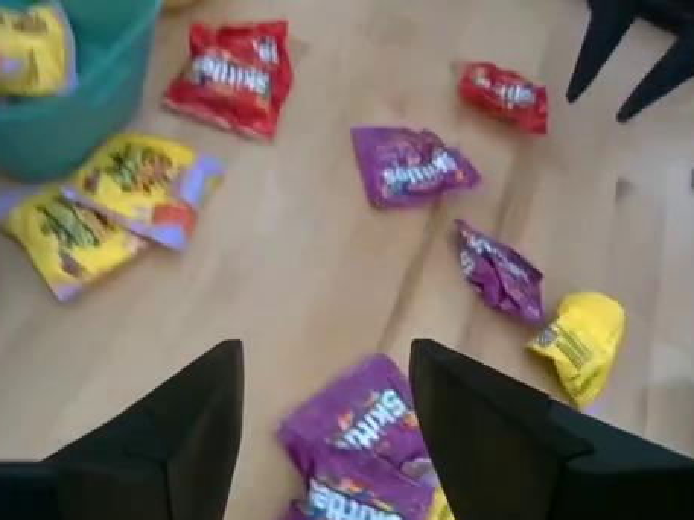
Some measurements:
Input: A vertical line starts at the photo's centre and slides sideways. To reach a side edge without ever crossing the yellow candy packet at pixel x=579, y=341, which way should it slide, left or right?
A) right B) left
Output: B
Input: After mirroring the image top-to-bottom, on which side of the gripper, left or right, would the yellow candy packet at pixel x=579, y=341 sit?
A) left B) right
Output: B
